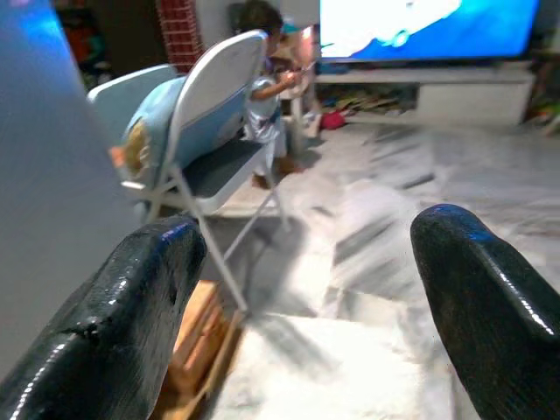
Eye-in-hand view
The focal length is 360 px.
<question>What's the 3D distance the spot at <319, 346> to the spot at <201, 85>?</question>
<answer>About 0.731 metres apart.</answer>
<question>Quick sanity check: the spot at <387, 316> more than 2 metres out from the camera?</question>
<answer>No.</answer>
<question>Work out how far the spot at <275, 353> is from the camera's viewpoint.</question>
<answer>Looks like 0.954 metres.</answer>
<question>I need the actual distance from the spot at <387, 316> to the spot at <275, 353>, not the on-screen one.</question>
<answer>I'd say 0.343 metres.</answer>
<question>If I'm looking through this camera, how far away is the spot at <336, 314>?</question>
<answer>Its depth is about 1.043 metres.</answer>
